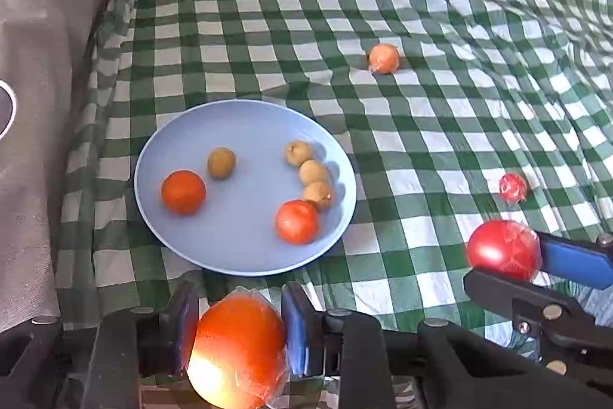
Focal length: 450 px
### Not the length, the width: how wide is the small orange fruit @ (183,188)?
Approximately 3.8 cm

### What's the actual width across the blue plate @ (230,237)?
Approximately 19.6 cm

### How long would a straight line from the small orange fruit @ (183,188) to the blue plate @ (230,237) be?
Approximately 5.7 cm

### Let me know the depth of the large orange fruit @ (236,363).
Approximately 11.6 cm

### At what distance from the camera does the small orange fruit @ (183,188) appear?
Approximately 37.3 cm

